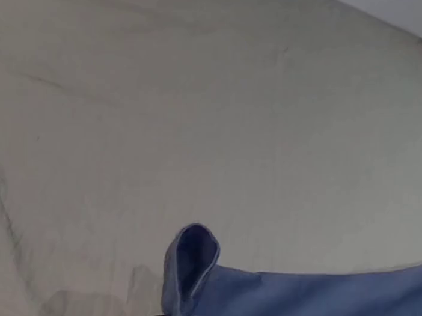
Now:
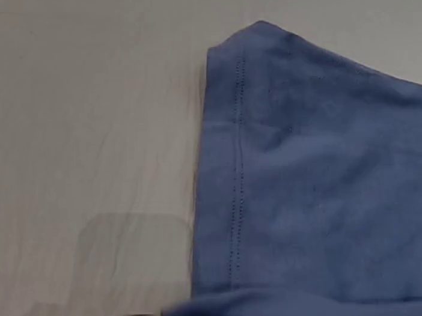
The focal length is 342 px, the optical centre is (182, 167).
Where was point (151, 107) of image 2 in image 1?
[216, 201]
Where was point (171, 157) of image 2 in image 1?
[229, 235]
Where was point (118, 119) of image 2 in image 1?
[195, 205]
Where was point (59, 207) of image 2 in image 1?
[159, 257]
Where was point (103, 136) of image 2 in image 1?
[187, 215]
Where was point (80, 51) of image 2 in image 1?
[165, 150]
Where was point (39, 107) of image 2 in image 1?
[140, 186]
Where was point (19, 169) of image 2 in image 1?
[130, 227]
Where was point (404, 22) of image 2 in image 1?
[388, 152]
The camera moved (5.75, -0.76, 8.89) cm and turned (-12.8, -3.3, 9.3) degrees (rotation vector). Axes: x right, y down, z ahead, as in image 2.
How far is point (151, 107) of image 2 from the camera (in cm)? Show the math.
Match in image 1: (216, 201)
Lens distortion: small
Without the rotation = (216, 201) rotated by (12.8, 3.3, -9.3) degrees = (235, 117)
Shift in x = 235 - 151 = 84 px
Pixels from centre = 235 - 182 = 53 px
Depth = (focal length * move right - pixels from centre * move ahead) / shift = (342 * 5.75 - 53 * 8.89) / 84 = (1966.5 - 471.17) / 84 = 1495.33 / 84 = 17.8 cm
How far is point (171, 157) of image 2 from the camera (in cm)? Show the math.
Match in image 1: (229, 235)
Lens distortion: small
Without the rotation = (229, 235) rotated by (12.8, 3.3, -9.3) degrees = (252, 148)
Shift in x = 252 - 171 = 81 px
Pixels from centre = 252 - 182 = 70 px
Depth = (focal length * move right - pixels from centre * move ahead) / shift = (342 * 5.75 - 70 * 8.89) / 81 = (1966.5 - 622.3) / 81 = 1344.2 / 81 = 16.6 cm
